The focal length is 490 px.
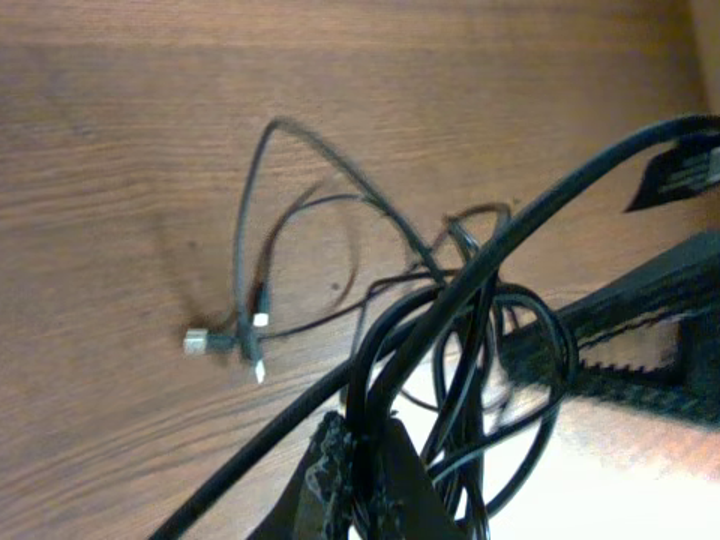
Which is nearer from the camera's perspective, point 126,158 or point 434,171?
point 126,158

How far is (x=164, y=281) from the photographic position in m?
0.313

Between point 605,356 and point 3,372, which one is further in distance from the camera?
point 3,372

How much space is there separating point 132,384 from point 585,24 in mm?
609

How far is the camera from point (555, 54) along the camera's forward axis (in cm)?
53.5

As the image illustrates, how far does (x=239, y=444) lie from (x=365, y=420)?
0.883 feet

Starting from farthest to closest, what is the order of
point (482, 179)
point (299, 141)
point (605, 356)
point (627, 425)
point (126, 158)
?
point (627, 425), point (482, 179), point (299, 141), point (126, 158), point (605, 356)

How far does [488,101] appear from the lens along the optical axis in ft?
1.558

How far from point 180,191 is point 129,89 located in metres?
0.070

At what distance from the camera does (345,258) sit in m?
0.381

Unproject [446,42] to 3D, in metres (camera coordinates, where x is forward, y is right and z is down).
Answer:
(0.452, 0.081, -0.212)

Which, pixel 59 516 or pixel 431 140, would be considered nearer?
pixel 59 516

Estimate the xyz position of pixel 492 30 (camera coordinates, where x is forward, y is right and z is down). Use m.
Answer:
(0.485, 0.134, -0.241)

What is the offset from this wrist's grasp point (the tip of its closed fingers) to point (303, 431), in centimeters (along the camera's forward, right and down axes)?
(25.7, -4.2, 8.2)

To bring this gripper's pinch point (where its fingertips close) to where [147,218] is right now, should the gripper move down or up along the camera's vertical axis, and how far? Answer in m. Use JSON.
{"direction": "up", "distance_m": 0.067}

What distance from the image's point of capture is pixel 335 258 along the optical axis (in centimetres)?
37.5

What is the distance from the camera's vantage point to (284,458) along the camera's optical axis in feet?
1.126

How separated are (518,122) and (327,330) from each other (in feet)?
0.981

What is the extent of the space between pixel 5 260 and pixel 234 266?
0.421ft

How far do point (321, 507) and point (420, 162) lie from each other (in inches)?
15.35

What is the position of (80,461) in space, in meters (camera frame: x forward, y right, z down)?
(0.282, -0.161, 0.110)

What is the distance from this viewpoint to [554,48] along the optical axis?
53.4 cm

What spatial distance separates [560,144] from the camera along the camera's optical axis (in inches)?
20.67

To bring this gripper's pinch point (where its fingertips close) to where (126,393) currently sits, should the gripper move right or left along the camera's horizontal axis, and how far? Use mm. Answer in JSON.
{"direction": "left", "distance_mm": 143}

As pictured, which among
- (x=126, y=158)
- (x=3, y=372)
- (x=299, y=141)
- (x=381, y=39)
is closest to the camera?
(x=3, y=372)

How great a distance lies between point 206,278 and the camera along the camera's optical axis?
326 mm

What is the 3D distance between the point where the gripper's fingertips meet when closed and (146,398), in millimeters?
250
